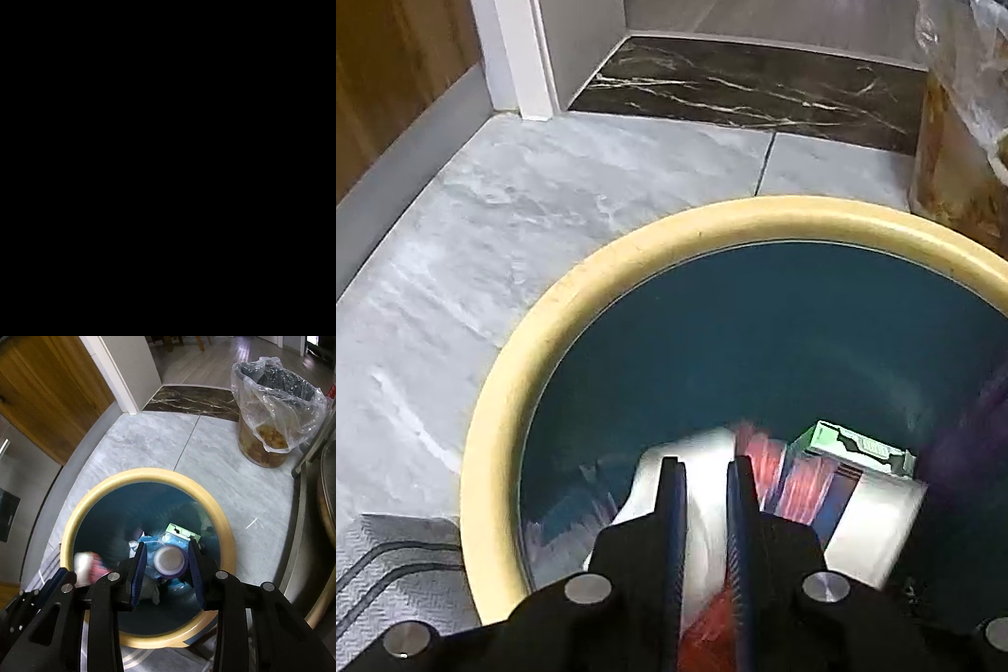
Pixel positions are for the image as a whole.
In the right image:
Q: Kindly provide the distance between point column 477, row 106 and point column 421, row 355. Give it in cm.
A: 42.6
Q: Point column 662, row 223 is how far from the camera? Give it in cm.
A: 25.2
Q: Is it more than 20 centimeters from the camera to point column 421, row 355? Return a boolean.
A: True
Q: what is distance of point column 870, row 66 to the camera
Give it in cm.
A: 86.6
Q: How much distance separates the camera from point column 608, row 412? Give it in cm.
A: 26.3
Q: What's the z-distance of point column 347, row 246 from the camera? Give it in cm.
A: 60.8
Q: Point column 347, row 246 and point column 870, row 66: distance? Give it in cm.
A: 83.5
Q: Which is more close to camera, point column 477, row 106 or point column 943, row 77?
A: point column 943, row 77
